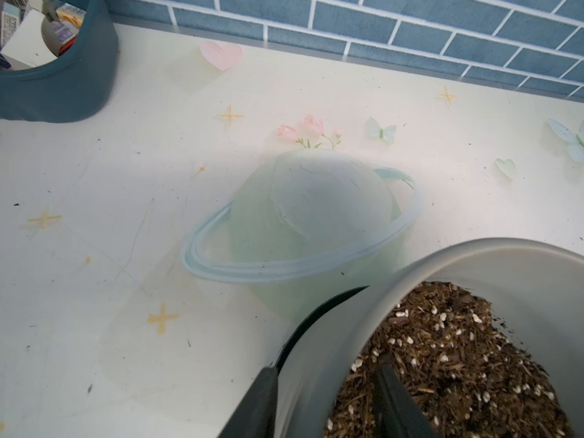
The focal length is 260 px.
gripper move toward the soil (centimeters; use signs: + is right and down and forward): +9, +5, +3
